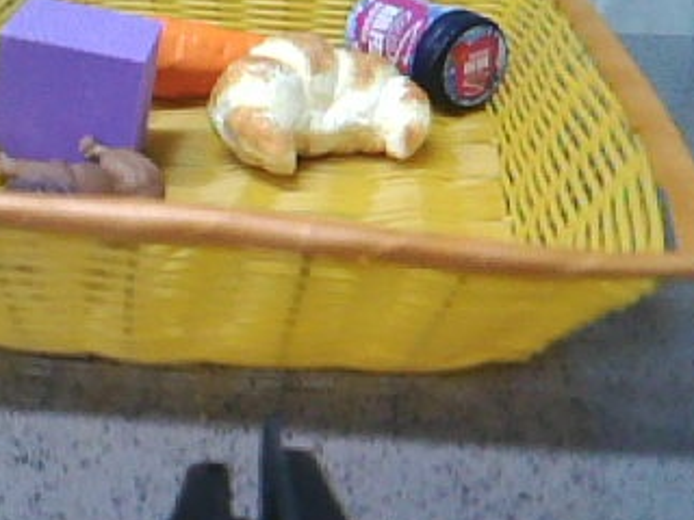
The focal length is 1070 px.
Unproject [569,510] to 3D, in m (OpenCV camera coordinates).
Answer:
(0.057, 0.065, 0.288)

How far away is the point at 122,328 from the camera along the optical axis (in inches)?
11.62

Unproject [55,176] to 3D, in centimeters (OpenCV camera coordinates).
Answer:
(-9.9, -2.8, 35.5)

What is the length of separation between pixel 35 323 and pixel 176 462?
0.056 m

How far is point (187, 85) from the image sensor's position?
52.8cm

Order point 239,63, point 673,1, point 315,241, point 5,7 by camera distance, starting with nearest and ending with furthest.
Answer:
point 315,241
point 239,63
point 5,7
point 673,1

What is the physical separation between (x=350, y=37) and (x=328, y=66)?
9.8 centimetres

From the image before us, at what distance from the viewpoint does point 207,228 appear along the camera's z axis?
0.264m

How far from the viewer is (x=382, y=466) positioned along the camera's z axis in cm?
29.7

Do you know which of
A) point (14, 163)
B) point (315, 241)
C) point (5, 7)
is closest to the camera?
point (315, 241)

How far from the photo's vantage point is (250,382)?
1.078 feet

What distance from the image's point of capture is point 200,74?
524 mm

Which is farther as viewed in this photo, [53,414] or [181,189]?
[181,189]

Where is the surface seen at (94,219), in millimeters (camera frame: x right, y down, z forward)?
(-63, -10, 263)

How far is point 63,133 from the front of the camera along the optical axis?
425 mm

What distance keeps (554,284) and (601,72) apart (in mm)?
170

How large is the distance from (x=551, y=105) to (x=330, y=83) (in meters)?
0.095

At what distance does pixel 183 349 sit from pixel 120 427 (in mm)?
29

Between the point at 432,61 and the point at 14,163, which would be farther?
the point at 432,61

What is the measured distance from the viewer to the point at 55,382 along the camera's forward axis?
1.055 feet

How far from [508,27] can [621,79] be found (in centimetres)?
19.1

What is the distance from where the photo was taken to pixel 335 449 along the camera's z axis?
11.91 inches

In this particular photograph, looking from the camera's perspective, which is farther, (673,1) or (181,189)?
(673,1)
